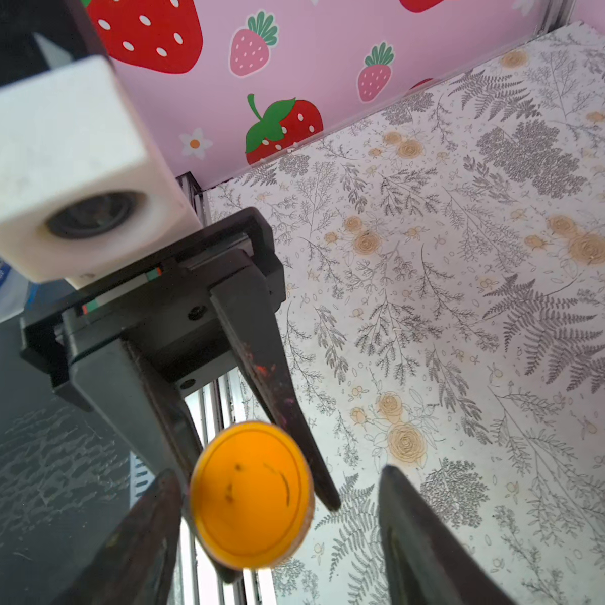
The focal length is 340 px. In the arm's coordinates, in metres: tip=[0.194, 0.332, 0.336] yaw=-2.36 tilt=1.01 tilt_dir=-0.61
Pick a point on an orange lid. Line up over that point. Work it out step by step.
Orange lid: pixel (250, 490)
Going straight down, the gripper lands at: (279, 490)
Error right in the image ≈ -0.004 m
Error up in the image ≈ -0.001 m
Image right, in the arm's axes = (cos(yaw), sin(yaw)) = (cos(-2.36), sin(-2.36)) = (-0.710, -0.704)
Image up, in the arm's axes = (-sin(yaw), cos(yaw)) = (0.704, -0.710)
Move = error right × image right + error up × image up = -0.004 × (-0.710, -0.704) + (-0.001) × (0.704, -0.710) = (0.002, 0.004) m
Target = tip + move = (0.194, 0.332) + (0.002, 0.004) = (0.196, 0.336) m
Distance to move = √(0.002² + 0.004²) = 0.004 m
Lined up before moving (within 0.02 m)? 0.004 < 0.02, so yes
